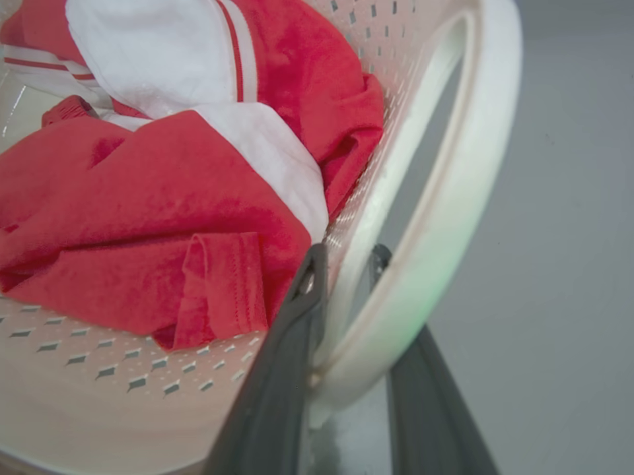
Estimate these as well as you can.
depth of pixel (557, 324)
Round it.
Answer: 24 centimetres
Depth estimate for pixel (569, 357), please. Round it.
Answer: 24 centimetres
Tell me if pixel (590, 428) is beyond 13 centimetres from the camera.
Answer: yes
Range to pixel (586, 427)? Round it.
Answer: 24 centimetres
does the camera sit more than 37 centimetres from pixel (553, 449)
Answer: no
